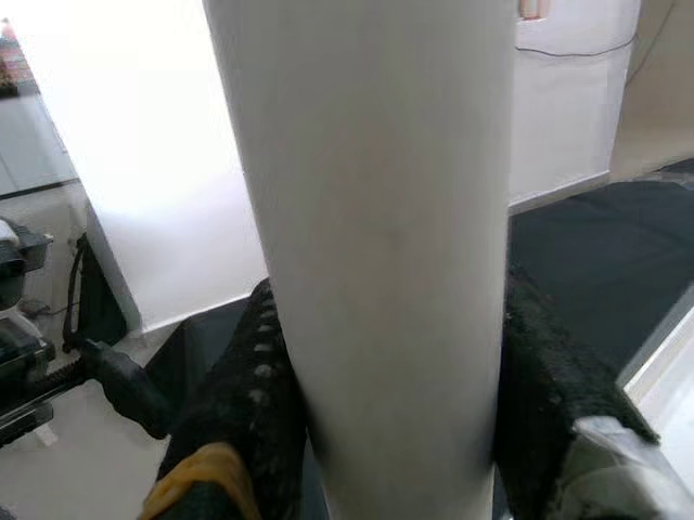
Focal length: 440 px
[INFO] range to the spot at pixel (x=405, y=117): 47 mm
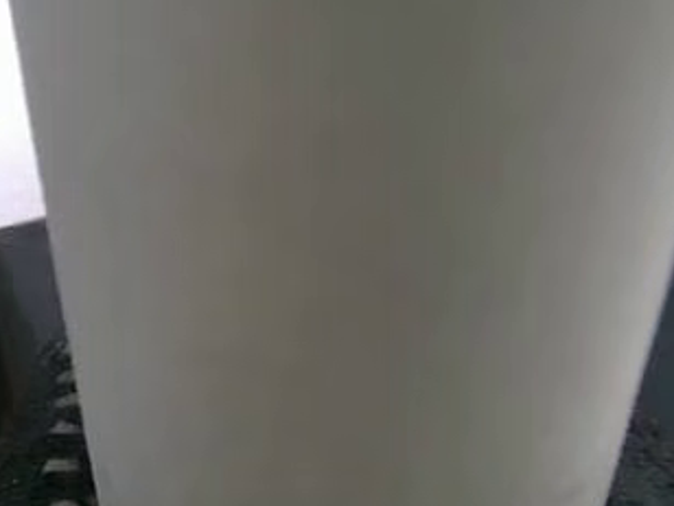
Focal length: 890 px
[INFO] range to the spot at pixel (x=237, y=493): 53 mm
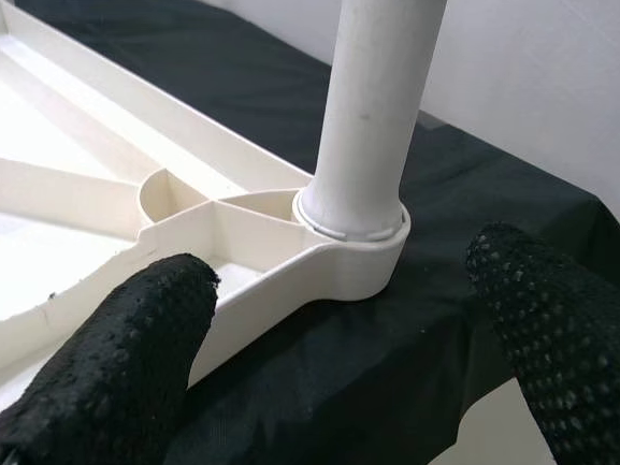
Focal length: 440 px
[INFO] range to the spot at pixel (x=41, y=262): 242 mm
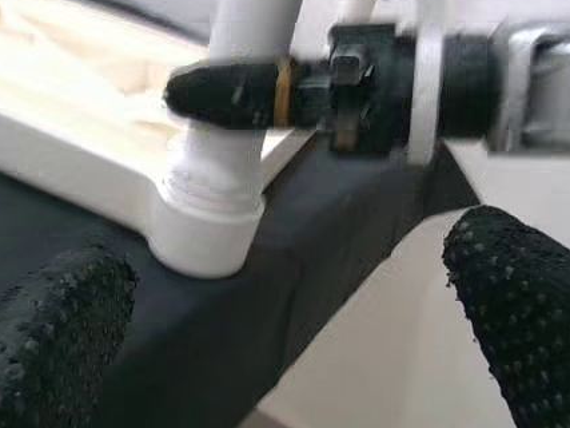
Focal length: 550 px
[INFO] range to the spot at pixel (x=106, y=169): 316 mm
